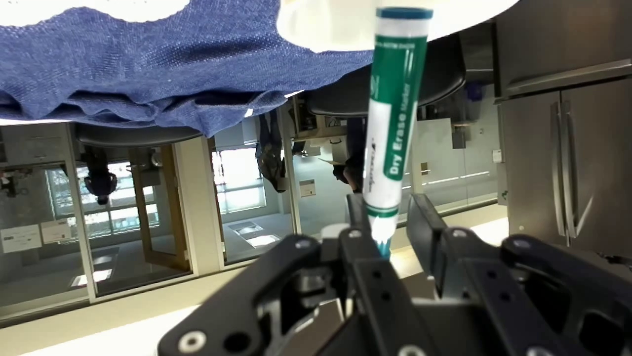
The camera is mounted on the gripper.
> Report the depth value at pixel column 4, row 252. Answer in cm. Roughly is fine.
298cm.
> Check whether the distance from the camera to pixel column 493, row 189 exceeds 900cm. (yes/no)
No.
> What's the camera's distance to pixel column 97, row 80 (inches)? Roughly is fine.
Somewhere near 20in.
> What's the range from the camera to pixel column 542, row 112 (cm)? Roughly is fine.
It's roughly 267cm from the lens.
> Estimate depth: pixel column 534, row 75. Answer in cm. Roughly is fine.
Roughly 265cm.
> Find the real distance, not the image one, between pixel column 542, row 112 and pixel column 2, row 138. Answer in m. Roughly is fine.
They're about 5.61m apart.
